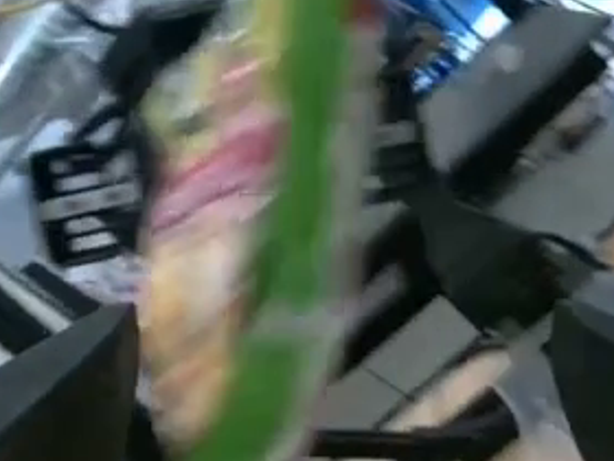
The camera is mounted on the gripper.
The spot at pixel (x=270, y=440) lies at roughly 15.7 cm from the camera.
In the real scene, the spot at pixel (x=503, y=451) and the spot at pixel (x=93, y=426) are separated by 63.1 cm, point to point.
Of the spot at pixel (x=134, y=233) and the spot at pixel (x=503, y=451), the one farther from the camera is the spot at pixel (x=503, y=451).
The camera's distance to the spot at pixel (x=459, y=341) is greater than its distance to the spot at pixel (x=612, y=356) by 81.8 cm.
